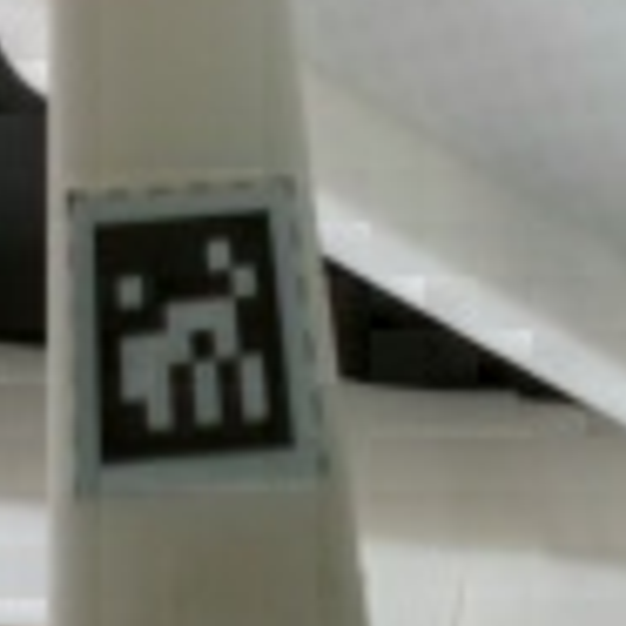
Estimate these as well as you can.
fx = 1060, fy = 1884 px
### Find the distance between point x=514, y=259 and point x=198, y=77. Report lengths in centimetres. Just the number.
9.5

### Report the depth value at point x=333, y=191. Report lengths in centimetres. Just the number.
19.5

### what is distance of point x=198, y=77 to the camera
Report lengths in centimetres. Just the number.
13.4

### farther from camera: point x=568, y=326 or point x=90, y=63?
point x=568, y=326

### So how far away from us is point x=454, y=609 in this picture? Report lengths in centimetres. Just the number.
22.7

